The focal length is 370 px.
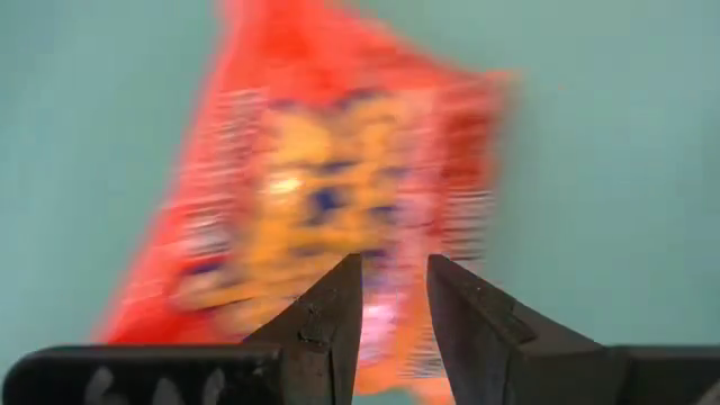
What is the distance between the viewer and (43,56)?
0.484 feet

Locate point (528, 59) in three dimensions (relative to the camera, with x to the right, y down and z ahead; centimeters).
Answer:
(8.3, -7.4, 18.2)

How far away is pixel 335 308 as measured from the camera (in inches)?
2.80

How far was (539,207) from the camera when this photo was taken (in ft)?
0.560

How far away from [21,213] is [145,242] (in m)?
0.047

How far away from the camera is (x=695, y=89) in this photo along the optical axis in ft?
0.637

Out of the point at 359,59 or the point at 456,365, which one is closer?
the point at 456,365

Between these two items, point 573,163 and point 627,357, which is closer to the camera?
point 627,357

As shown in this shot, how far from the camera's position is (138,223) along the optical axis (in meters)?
0.144

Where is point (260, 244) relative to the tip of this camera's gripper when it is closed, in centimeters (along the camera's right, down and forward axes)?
(-5.2, -0.3, 3.9)

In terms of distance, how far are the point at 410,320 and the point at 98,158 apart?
0.468 ft

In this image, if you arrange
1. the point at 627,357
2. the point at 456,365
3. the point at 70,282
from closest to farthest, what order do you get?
the point at 627,357 → the point at 456,365 → the point at 70,282

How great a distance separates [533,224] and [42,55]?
0.223 meters

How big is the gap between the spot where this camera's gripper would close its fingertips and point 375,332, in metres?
0.050

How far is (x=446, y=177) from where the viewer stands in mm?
165

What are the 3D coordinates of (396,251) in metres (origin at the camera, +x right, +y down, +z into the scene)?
(0.014, 0.019, 0.155)

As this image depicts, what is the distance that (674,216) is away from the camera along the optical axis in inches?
7.09

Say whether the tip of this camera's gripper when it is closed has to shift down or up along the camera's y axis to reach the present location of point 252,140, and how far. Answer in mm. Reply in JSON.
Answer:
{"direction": "up", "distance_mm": 47}

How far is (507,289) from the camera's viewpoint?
16.2 centimetres

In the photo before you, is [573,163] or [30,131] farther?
[573,163]

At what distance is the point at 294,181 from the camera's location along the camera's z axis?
154 mm

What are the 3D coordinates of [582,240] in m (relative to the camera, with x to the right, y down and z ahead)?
(0.104, 0.016, 0.171)

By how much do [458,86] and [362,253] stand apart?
0.092 meters

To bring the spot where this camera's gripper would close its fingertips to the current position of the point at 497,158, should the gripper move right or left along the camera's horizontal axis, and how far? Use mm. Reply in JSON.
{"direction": "right", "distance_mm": 53}

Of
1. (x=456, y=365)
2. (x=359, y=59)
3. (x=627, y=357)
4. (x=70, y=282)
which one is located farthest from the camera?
(x=359, y=59)

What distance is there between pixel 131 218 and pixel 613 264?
0.703ft

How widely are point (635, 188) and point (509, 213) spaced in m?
0.070
